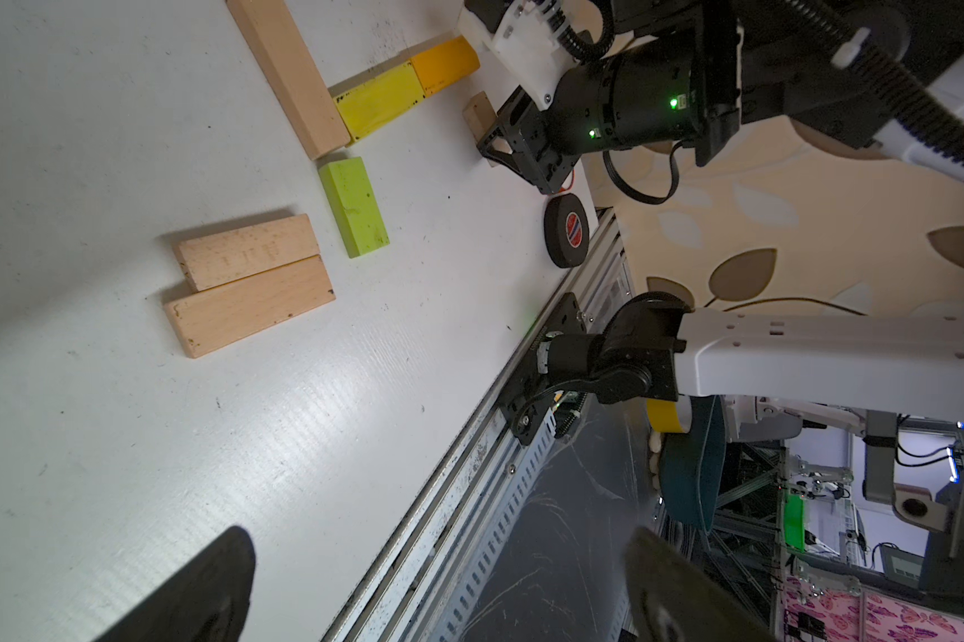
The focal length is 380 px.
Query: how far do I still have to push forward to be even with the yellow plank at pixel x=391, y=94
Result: around 269 mm
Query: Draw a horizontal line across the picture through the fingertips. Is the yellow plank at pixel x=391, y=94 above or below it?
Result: above
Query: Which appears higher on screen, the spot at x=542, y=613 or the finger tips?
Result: the finger tips
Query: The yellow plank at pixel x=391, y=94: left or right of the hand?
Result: left
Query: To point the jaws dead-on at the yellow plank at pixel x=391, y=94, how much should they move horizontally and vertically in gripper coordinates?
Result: left 36 mm / up 112 mm
